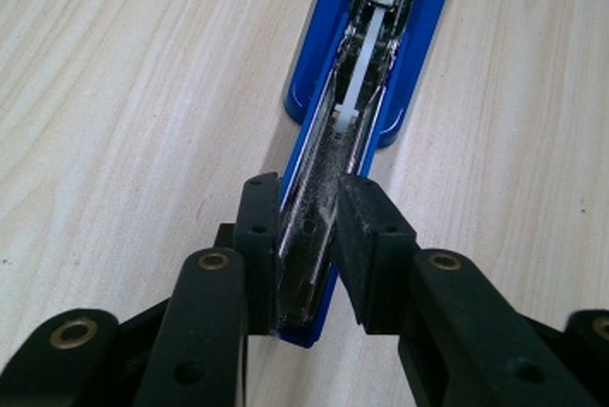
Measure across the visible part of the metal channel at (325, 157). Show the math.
True size ~ 1.7 cm
Opposite edges: (302, 150), (359, 168)
Apparent size = sqrt((359 - 302)**2 + (168 - 150)**2) = 60 px
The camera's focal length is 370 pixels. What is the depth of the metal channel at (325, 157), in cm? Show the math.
Depth = focal length * true size / apparent size = 370 * 1.7 / 60 = 10.5 cm
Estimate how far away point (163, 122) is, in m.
0.15
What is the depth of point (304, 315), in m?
0.09
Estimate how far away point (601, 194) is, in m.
0.16
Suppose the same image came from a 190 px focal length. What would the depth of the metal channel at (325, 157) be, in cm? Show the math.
Depth = focal length * true size / apparent size = 190 * 1.7 / 60 = 5.4 cm
